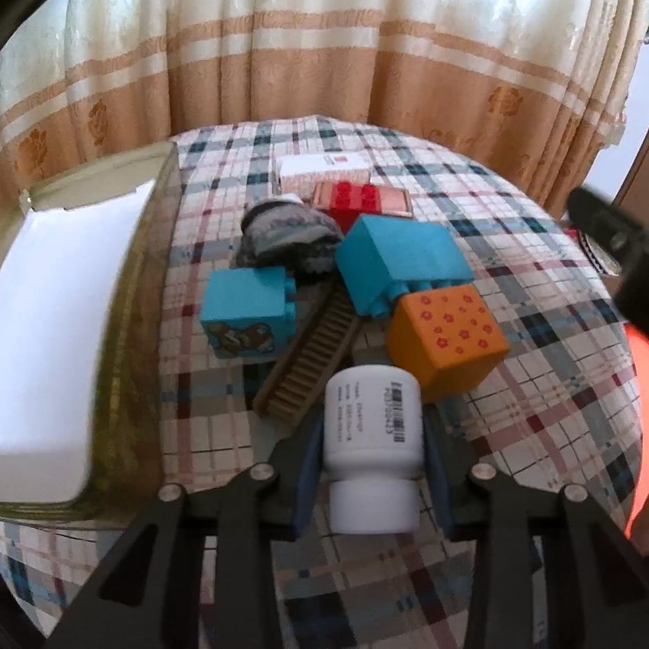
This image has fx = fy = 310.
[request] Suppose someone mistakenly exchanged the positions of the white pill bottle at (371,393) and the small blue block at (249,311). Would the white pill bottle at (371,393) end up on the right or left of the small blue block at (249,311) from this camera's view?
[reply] left
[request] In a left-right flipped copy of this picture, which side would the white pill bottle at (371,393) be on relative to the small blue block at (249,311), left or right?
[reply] left
